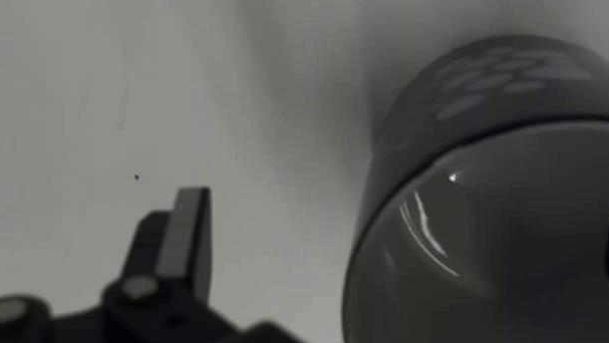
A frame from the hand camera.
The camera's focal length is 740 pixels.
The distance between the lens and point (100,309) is 11 centimetres.
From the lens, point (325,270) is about 25 centimetres away.
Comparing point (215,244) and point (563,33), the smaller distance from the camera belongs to point (563,33).
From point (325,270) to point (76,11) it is 12 centimetres.
